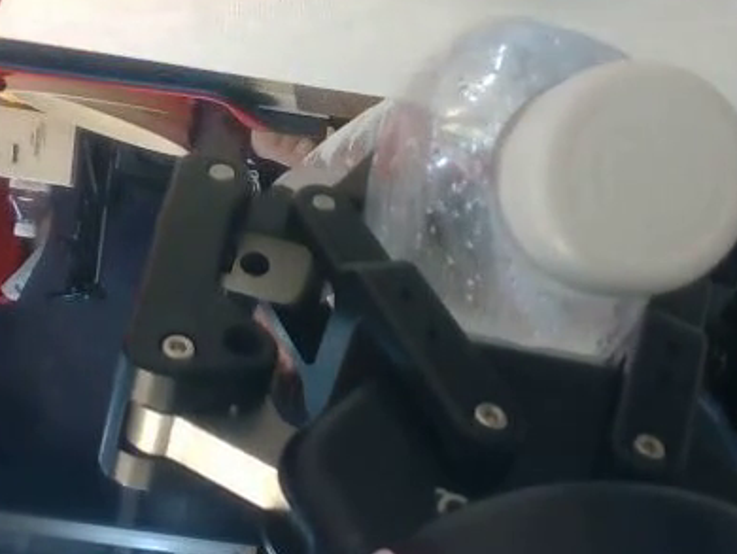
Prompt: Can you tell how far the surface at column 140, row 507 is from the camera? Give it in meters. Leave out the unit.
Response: 4.535

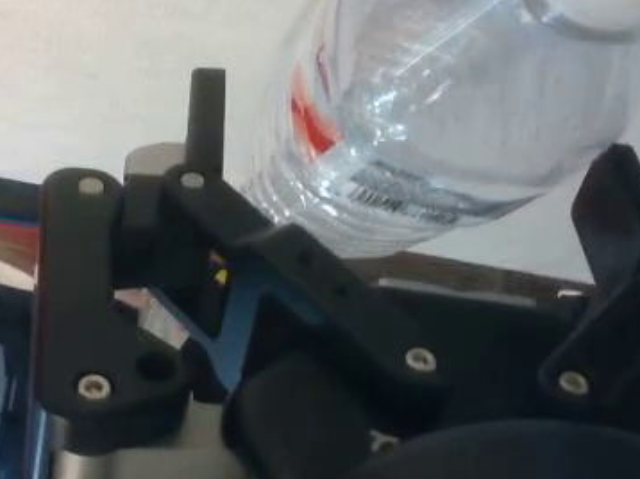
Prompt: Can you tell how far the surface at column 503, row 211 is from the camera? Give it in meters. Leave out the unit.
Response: 0.243

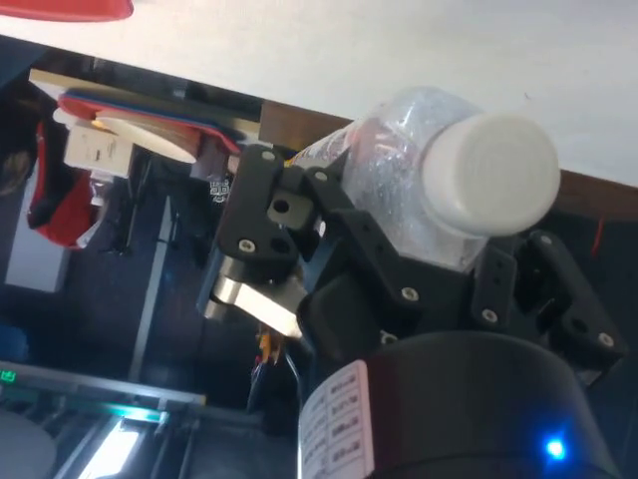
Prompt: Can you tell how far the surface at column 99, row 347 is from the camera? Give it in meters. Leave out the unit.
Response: 4.380

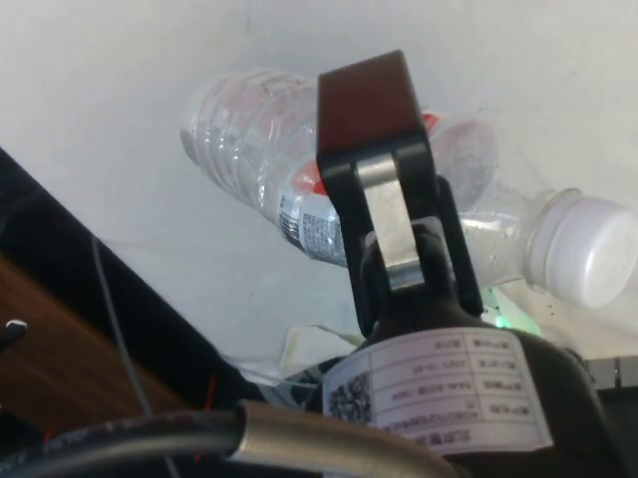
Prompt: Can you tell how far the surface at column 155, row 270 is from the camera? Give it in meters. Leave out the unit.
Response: 0.758

